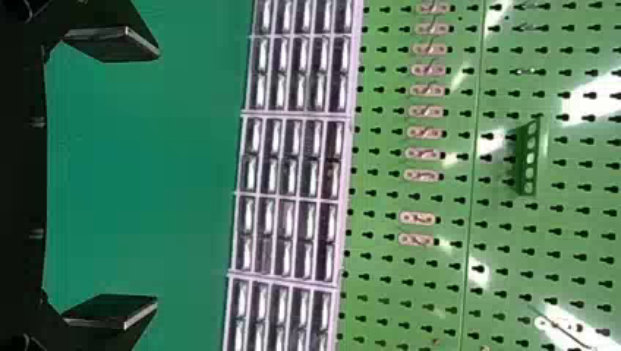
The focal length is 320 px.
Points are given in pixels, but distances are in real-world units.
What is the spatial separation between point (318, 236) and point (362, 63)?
435 mm

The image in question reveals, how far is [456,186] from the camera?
713 mm

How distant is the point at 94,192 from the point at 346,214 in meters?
0.519

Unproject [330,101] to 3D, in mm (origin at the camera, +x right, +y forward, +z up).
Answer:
(36, 625, 152)

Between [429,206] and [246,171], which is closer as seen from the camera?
[246,171]

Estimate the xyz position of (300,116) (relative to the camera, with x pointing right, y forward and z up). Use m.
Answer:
(-0.022, 0.629, 0.124)

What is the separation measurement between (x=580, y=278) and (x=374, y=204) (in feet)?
1.497

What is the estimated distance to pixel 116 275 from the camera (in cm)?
38.3

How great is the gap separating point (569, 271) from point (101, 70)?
89.5 cm

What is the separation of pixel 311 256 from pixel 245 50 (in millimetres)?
440

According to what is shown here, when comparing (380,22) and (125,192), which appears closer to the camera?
(125,192)

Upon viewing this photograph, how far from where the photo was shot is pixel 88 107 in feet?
1.079

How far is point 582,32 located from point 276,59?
0.664 meters

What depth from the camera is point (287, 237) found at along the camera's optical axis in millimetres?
627

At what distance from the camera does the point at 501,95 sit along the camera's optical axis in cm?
70.4

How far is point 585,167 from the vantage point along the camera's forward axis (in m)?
0.667

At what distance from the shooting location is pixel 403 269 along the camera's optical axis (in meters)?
0.726

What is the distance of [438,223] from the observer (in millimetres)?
718

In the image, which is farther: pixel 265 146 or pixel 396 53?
pixel 396 53

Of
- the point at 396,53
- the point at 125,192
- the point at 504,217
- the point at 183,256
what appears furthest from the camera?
the point at 396,53

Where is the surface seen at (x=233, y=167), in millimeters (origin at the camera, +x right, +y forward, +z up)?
(-159, 640, 22)

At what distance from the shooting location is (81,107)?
0.322 metres

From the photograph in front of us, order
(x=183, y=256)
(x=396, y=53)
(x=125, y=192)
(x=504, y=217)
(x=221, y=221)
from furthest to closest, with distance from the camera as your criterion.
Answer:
(x=396, y=53) → (x=504, y=217) → (x=221, y=221) → (x=183, y=256) → (x=125, y=192)
